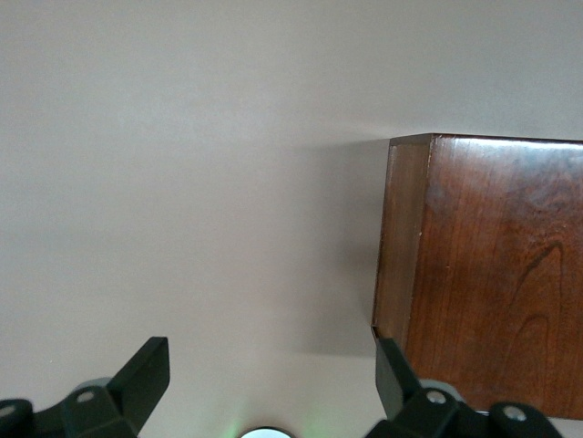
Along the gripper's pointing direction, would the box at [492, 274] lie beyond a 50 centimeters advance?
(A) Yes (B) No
B
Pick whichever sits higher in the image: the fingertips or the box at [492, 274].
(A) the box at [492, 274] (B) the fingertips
A
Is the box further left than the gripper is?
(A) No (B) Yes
A
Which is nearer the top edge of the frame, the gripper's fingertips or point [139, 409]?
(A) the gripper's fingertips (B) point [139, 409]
A
